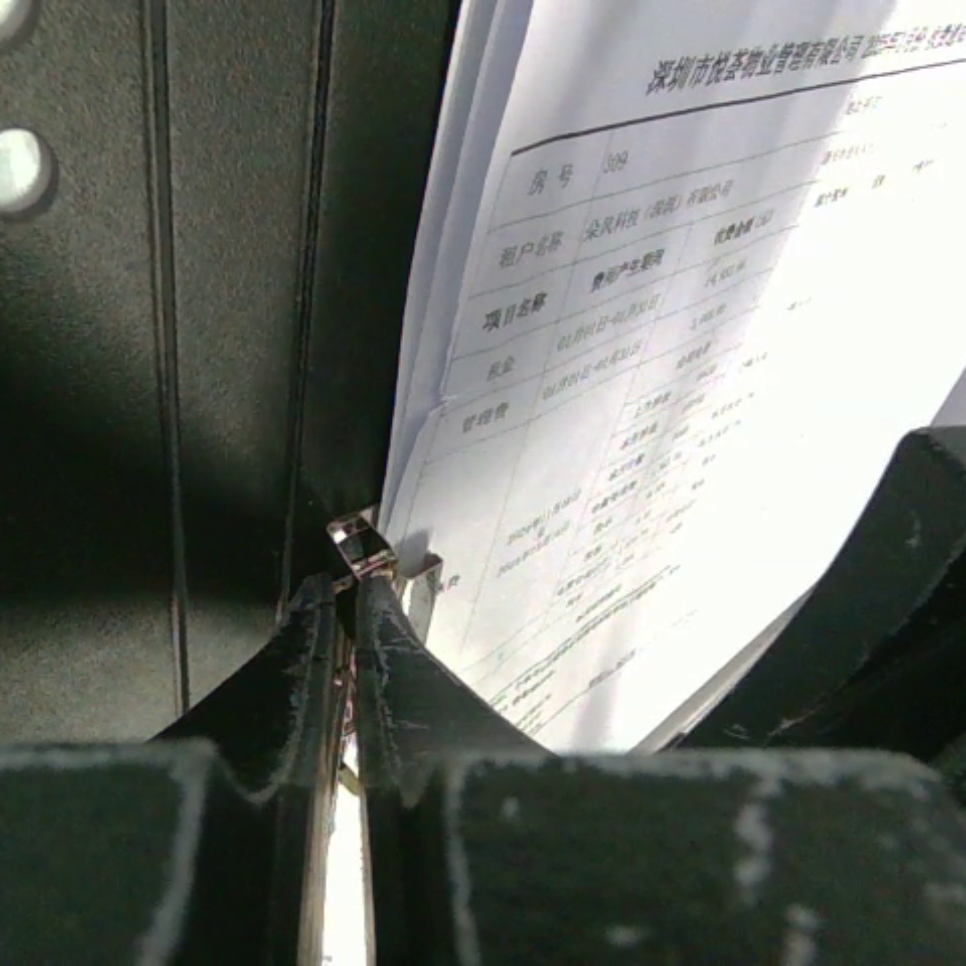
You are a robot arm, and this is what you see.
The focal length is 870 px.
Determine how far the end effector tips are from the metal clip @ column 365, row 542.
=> 1.1 cm
